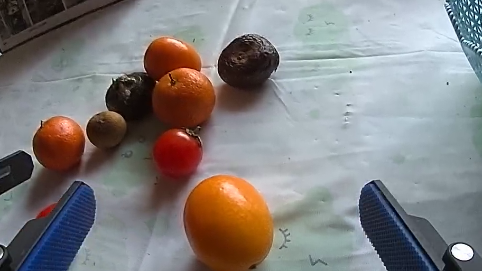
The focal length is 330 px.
> how wide would u say the small red tomato at 176,153 is
Answer in cm. No need to be exact.
~3 centimeters
